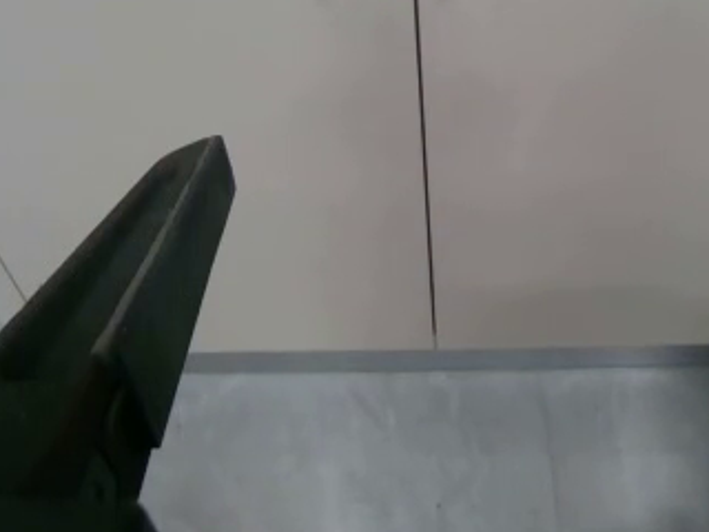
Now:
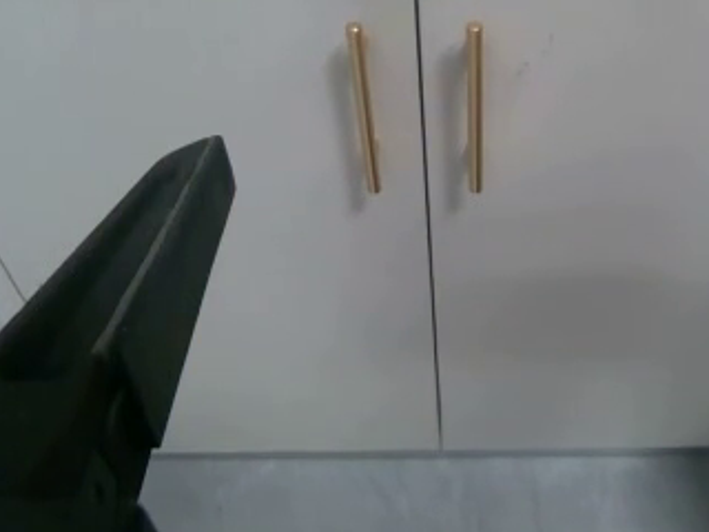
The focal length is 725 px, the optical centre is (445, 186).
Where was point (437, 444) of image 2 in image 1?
[431, 342]
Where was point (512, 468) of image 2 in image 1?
[518, 381]
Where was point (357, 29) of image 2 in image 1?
out of view
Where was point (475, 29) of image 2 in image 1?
out of view
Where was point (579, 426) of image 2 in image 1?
[597, 317]
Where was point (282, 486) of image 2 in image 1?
[252, 401]
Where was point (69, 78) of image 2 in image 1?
out of view
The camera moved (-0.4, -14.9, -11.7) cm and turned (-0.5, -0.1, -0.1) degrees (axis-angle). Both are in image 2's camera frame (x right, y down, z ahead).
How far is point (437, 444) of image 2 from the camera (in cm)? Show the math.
In image 1: (431, 342)
Lens distortion: small
Corrected for the turn = (431, 342) rotated by (0.5, 0.1, 0.1) degrees = (432, 335)
Disparity in y = 335 - 444 = -109 px
Pixels from centre = 335 - 186 = 149 px
Depth = (focal length · move down - pixels from centre · move ahead) / disparity = (725 · (-14.9) - 149 · (-11.7)) / (-109) = (-10802.5 - (-1743.3)) / (-109) = -9059.2 / (-109) = 83.1 cm
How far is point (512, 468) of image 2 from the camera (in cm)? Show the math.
In image 1: (518, 381)
Lens distortion: small
Corrected for the turn = (518, 381) rotated by (0.5, 0.1, 0.1) degrees = (519, 374)
Disparity in y = 374 - 468 = -94 px
Pixels from centre = 374 - 186 = 188 px
Depth = (focal length · move down - pixels from centre · move ahead) / disparity = (725 · (-14.9) - 188 · (-11.7)) / (-94) = (-10802.5 - (-2199.6)) / (-94) = -8602.9 / (-94) = 91.5 cm
